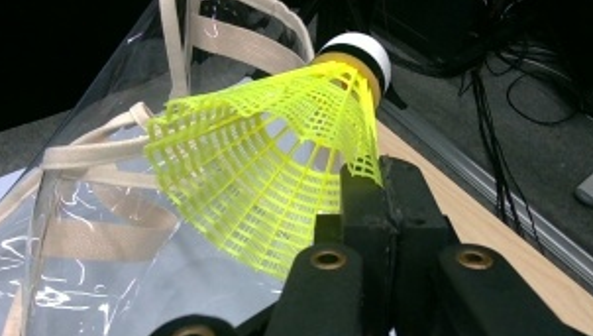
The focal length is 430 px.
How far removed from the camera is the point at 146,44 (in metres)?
0.329

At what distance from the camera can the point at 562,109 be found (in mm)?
1483

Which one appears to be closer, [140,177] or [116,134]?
[140,177]

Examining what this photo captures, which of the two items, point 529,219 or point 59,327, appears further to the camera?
point 529,219

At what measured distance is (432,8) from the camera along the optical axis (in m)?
1.514

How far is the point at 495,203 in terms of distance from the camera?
121.6 centimetres

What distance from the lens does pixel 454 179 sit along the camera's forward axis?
1.290m

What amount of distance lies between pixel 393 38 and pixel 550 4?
62.4 cm

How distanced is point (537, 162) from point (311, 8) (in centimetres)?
91.2

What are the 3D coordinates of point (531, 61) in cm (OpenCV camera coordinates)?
(97.0, -43.9, 166.4)

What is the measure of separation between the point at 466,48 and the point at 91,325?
5.174 ft

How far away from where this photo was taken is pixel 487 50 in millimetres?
1637

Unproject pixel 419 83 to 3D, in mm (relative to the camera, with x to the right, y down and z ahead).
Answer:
(470, -322, 1585)

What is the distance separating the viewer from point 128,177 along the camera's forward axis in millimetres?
301

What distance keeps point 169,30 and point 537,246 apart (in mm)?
1148

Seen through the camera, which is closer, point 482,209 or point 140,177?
point 140,177

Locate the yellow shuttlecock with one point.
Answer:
[269, 162]

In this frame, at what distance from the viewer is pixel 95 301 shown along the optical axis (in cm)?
34.2
